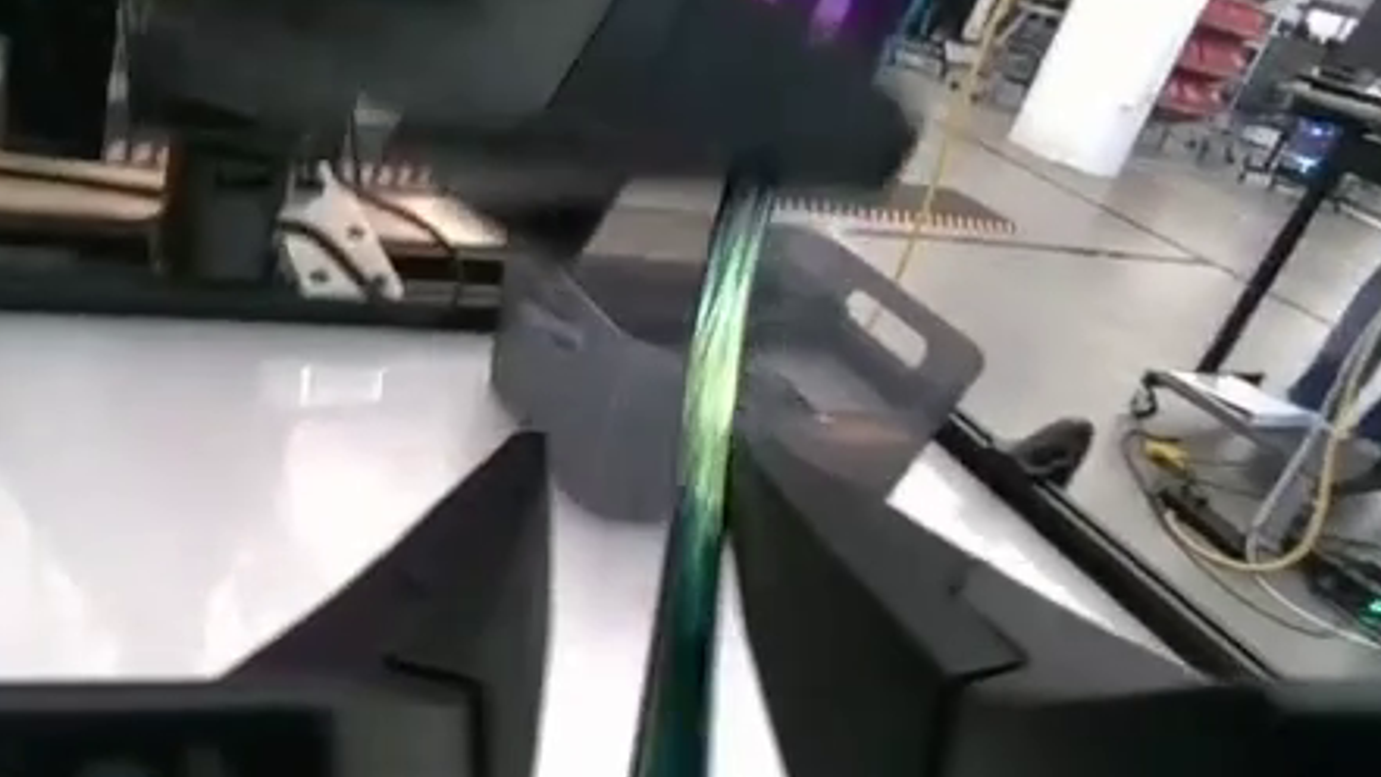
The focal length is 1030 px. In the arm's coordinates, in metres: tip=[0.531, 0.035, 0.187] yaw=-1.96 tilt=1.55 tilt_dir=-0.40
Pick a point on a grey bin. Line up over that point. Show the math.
Grey bin: at (822, 427)
Going straight down, the gripper lands: below the picture
Error right in the picture: about 0.140 m
Error up in the picture: about 0.292 m
Picture right, in the arm's axes = (cos(yaw), sin(yaw)) = (cos(-1.96), sin(-1.96)) = (-0.379, -0.925)
Picture up, in the arm's axes = (-sin(yaw), cos(yaw)) = (0.925, -0.379)
Move = error right * picture right + error up * picture up = 0.140 * (-0.379, -0.925) + 0.292 * (0.925, -0.379) = (0.217, -0.240) m
Target = tip + move = (0.531, 0.035) + (0.217, -0.240) = (0.748, -0.205) m
Length of the move = sqrt(0.217^2 + (-0.240)^2) = 0.324 m
Already lined up (within 0.02 m)? 0.324 >= 0.02, so no
